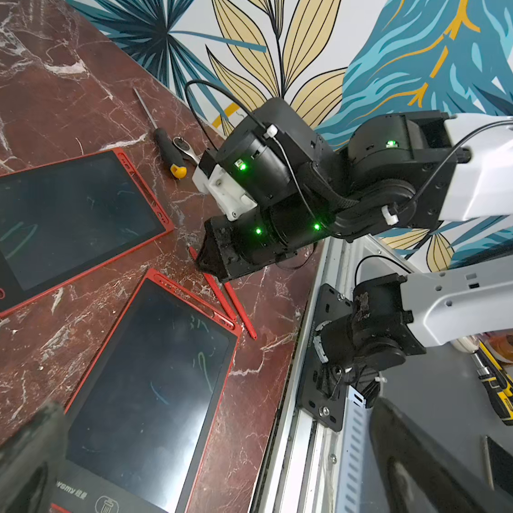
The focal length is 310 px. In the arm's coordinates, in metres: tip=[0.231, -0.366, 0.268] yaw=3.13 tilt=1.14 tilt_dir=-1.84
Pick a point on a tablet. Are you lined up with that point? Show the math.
Tablet: pixel (37, 224)
Spot straight below the gripper: (87, 447)
Error right in the picture ≈ -0.098 m
Error up in the picture ≈ 0.198 m
Picture right, in the arm's axes = (cos(yaw), sin(yaw)) = (cos(3.13), sin(3.13)) = (-1.000, 0.012)
Picture up, in the arm's axes = (-sin(yaw), cos(yaw)) = (-0.012, -1.000)
Move = error right × picture right + error up × picture up = -0.098 × (-1.000, 0.012) + 0.198 × (-0.012, -1.000) = (0.096, -0.199) m
Target = tip + move = (0.231, -0.366) + (0.096, -0.199) = (0.327, -0.565) m
Distance to move = √(0.096² + (-0.199)²) = 0.221 m
Lined up (within 0.02 m)? 0.221 ≥ 0.02, so no
